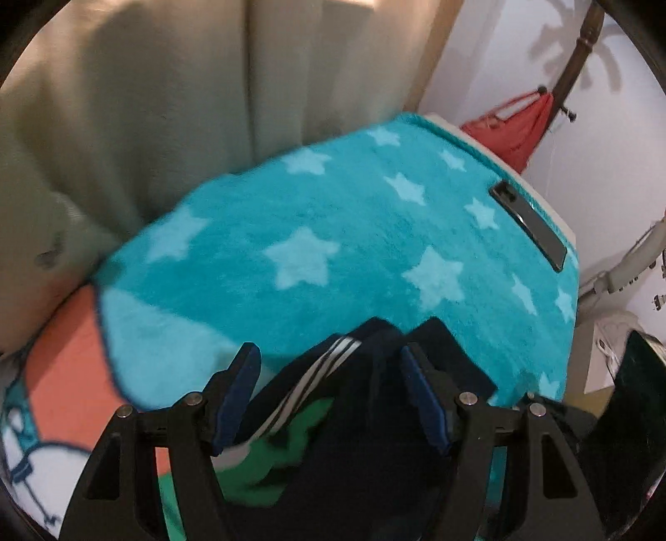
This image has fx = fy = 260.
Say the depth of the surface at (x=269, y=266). around 18.0 centimeters
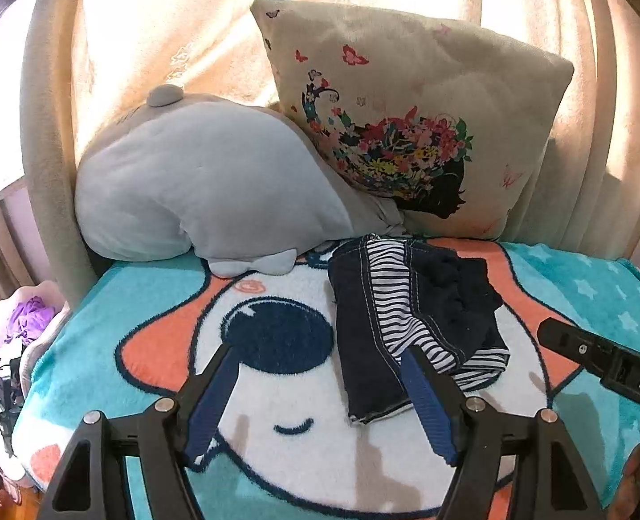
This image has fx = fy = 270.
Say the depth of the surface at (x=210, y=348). around 21.4 centimeters
